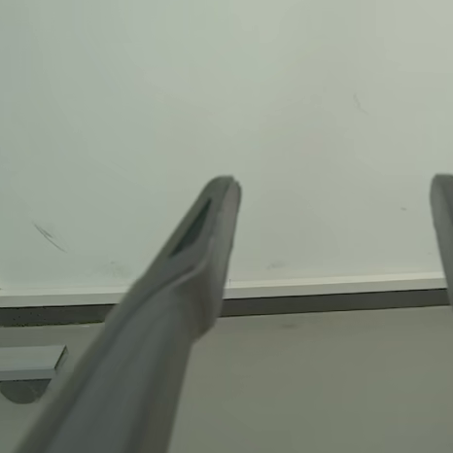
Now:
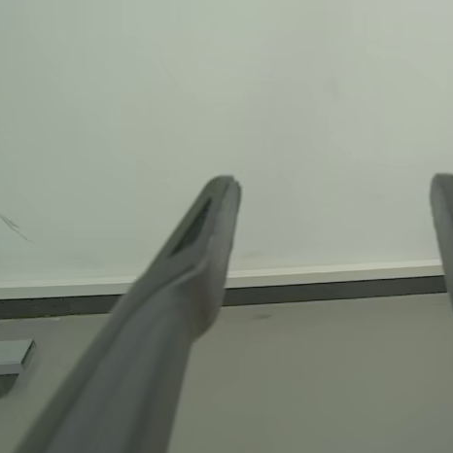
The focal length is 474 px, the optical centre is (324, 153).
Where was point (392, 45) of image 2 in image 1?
[413, 60]
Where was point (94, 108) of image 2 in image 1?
[126, 122]
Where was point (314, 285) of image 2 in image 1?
[336, 295]
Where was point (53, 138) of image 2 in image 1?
[87, 151]
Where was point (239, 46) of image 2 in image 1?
[265, 62]
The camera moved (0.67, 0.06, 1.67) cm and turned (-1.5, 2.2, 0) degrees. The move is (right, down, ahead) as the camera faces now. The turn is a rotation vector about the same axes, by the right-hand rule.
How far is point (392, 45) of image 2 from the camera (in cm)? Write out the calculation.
Match in image 1: (413, 60)
Lens distortion: small
Corrected for the turn = (413, 60) rotated by (1.5, -2.2, 0) degrees = (395, 48)
Shift in x = 395 - 392 = 3 px, too small to triangulate
Estimated depth ≈ 61.4 cm
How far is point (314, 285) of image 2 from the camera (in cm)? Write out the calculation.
Match in image 1: (336, 295)
Lens distortion: small
Corrected for the turn = (336, 295) rotated by (1.5, -2.2, 0) degrees = (318, 282)
Shift in x = 318 - 314 = 4 px, too small to triangulate
Estimated depth ≈ 77.7 cm
